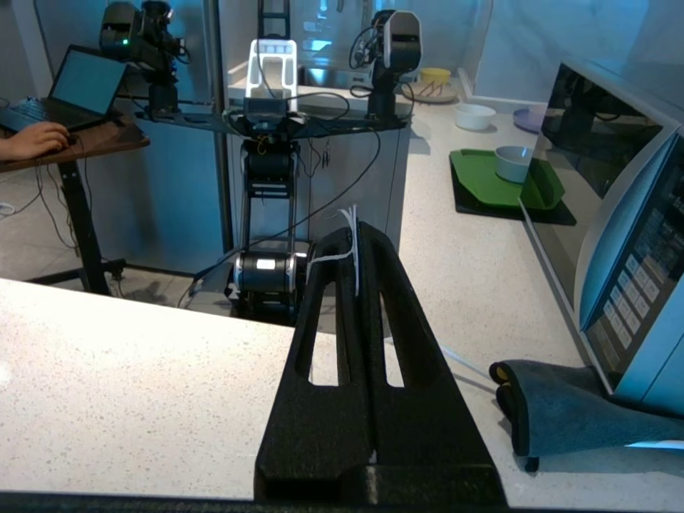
Tell me how far into the scene the spot at pixel 195,385 sits, measured from the camera. 49.5 centimeters
What's the camera's distance to the spot at pixel 202,73? 151.3 centimeters
What's the camera depth reading for the spot at pixel 211,403? 47.6 centimeters
